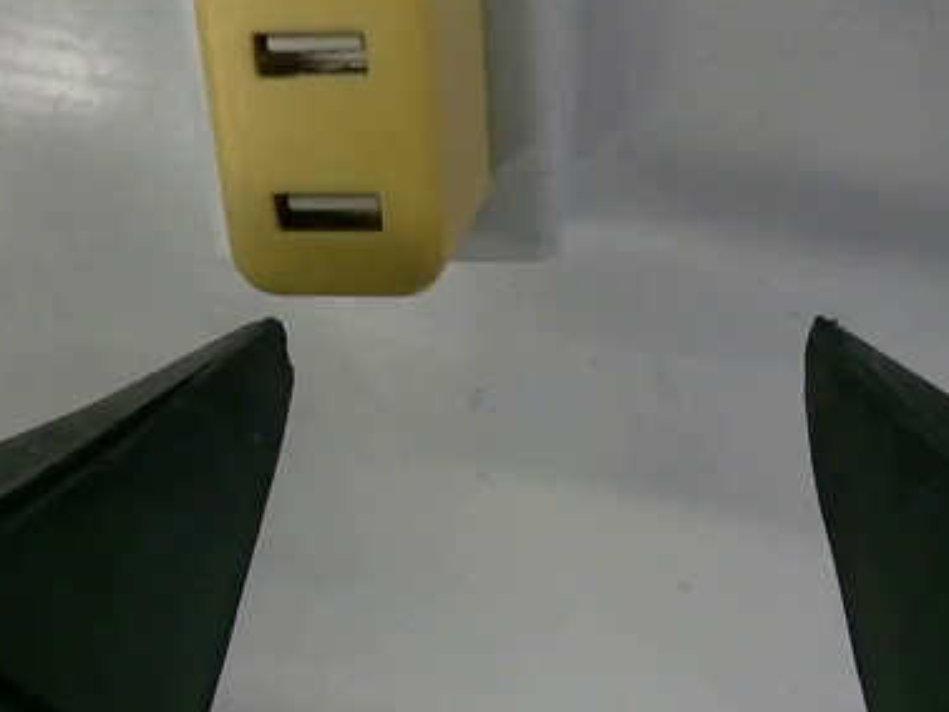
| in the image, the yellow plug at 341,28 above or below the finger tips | above |
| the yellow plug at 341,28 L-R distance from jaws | 1.9 cm left |
